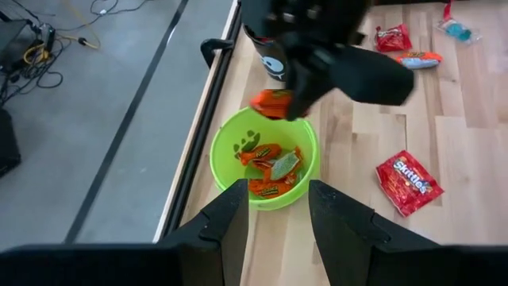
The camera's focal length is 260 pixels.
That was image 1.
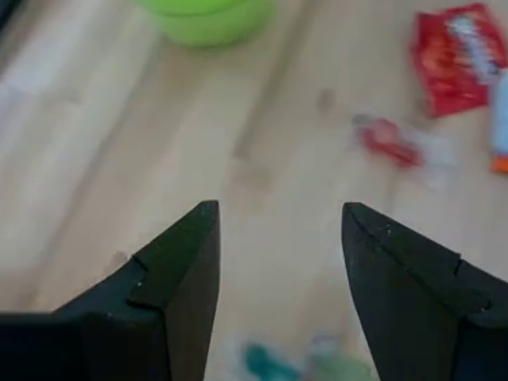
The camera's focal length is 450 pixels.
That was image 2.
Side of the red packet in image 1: right.
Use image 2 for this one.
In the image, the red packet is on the right.
